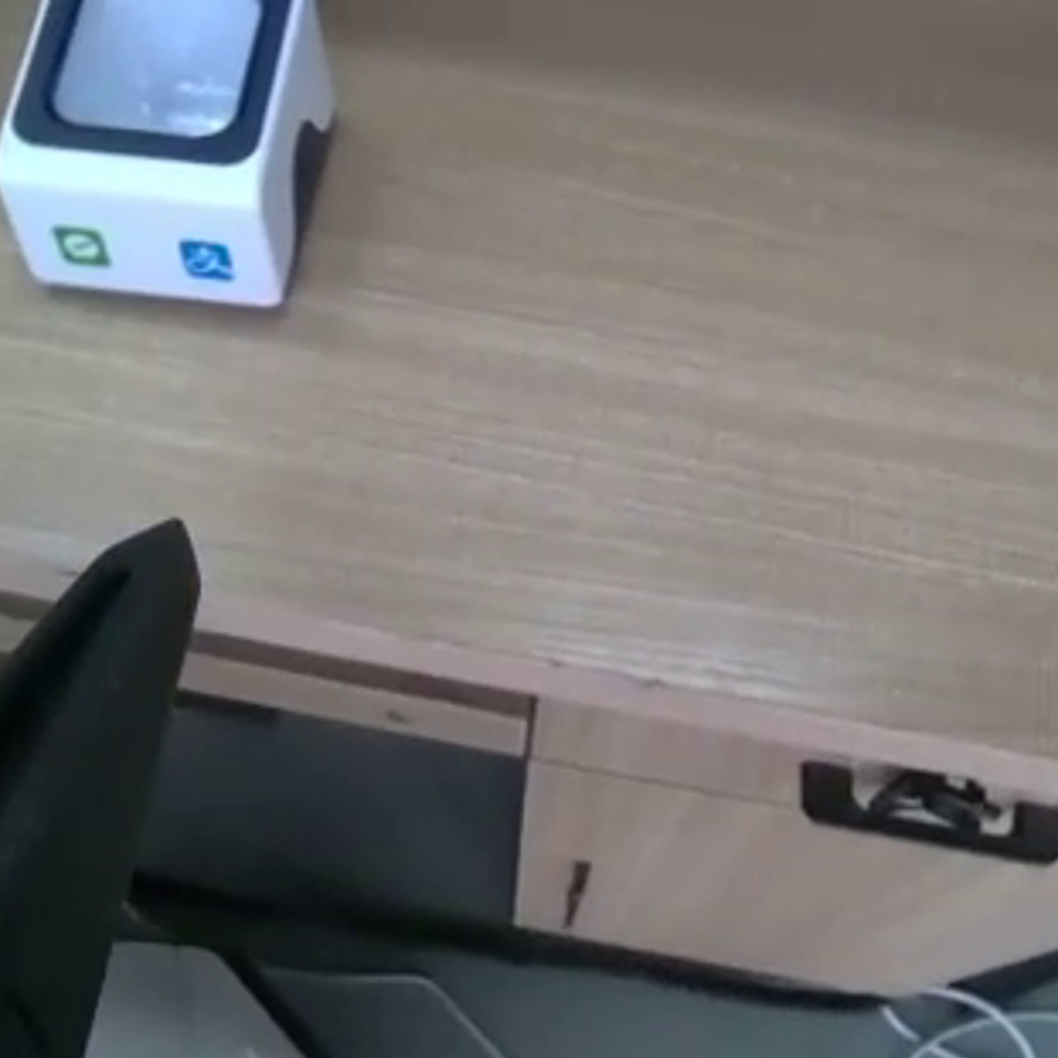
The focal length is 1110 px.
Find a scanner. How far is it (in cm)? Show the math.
Location: (161, 137)
Edge pixels: (4, 126), (325, 158)
Apparent size = √((325 − 4)² + (158 − 126)²) = 323 px
Actual size ≈ 11.4 cm
Depth = focal length × actual size / apparent size = 1110 × 11.4 / 323 = 39.2 cm
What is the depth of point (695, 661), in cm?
37.2
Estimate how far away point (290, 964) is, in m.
1.086
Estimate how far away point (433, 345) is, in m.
0.413
